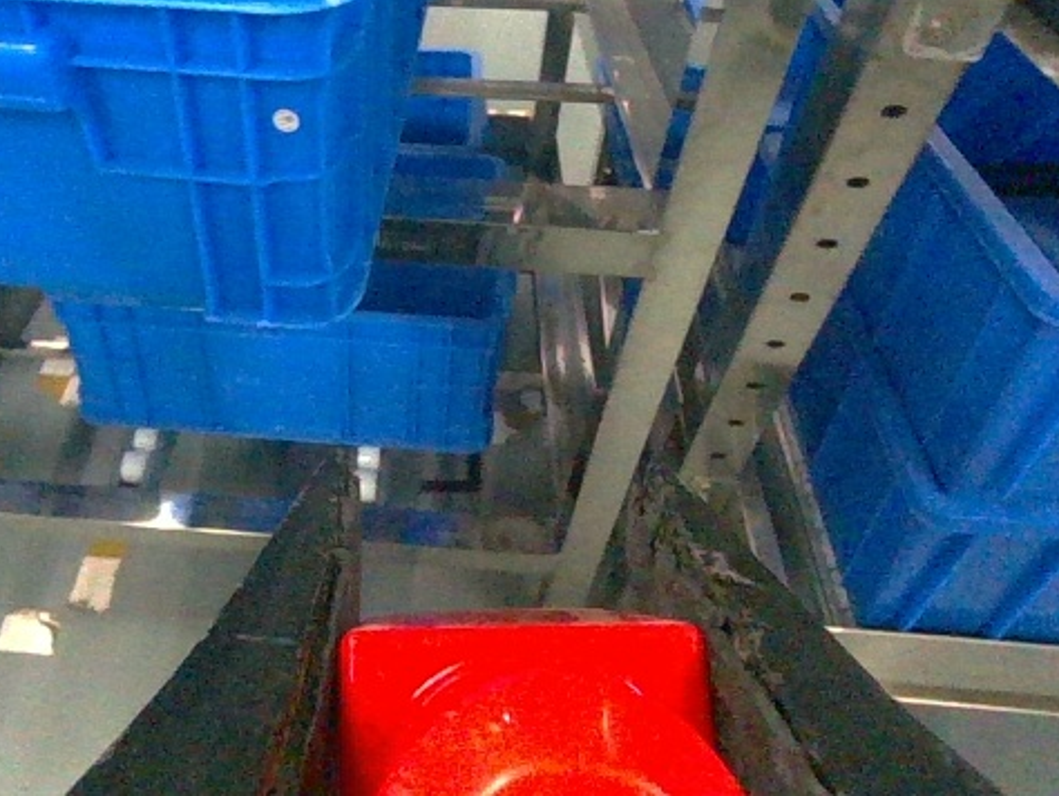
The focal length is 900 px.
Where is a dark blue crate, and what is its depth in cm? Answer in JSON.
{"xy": [401, 372], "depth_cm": 82.8}
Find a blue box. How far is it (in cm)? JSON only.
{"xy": [92, 41], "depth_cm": 33.1}
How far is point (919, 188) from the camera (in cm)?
61.6
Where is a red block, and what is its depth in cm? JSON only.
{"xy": [510, 700], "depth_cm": 7.1}
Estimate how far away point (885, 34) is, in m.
0.461
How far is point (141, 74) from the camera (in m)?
0.340
